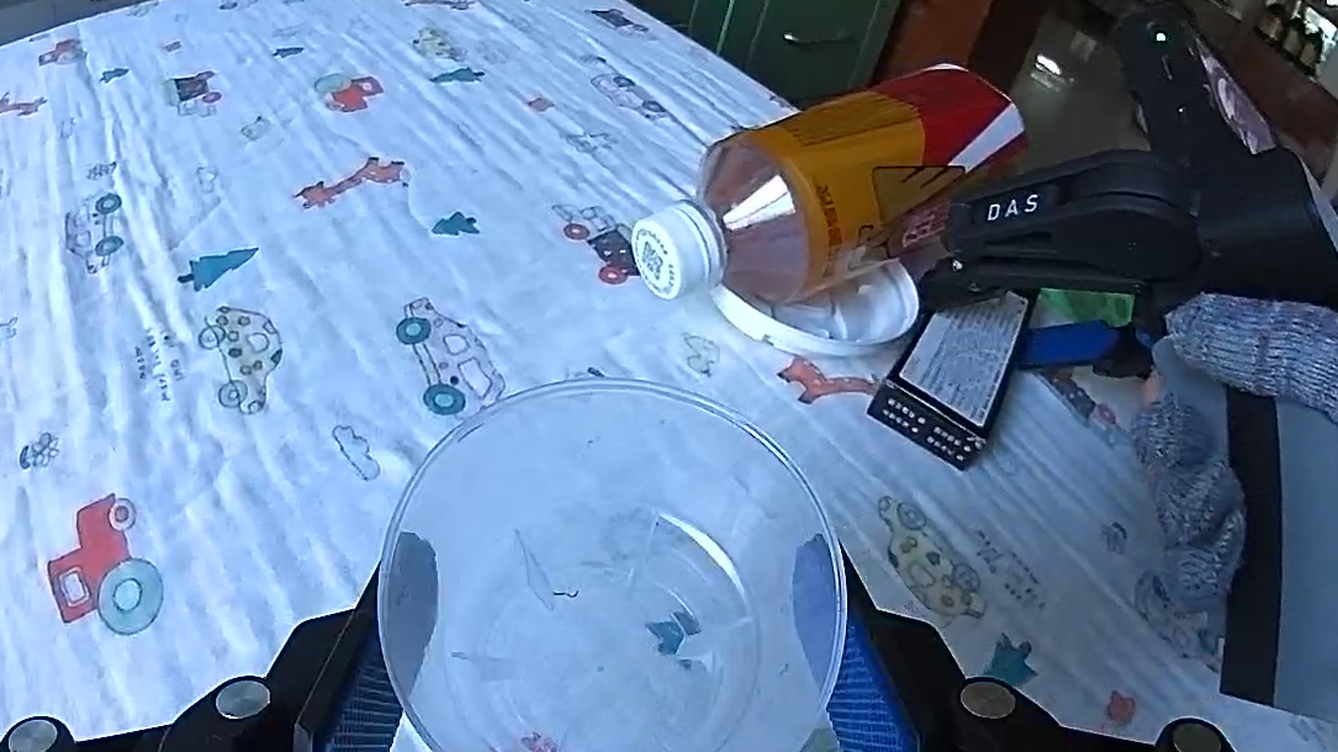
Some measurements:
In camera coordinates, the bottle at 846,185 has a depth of 25.0 cm.
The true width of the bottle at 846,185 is 6.3 cm.
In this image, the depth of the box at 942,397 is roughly 25.5 cm.
